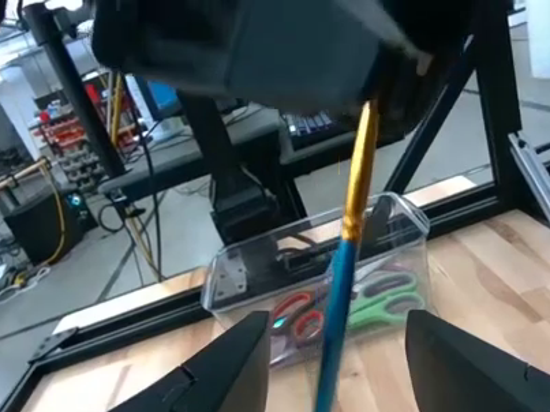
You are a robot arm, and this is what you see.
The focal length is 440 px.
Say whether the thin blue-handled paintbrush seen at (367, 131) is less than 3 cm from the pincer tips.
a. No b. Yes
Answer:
a.
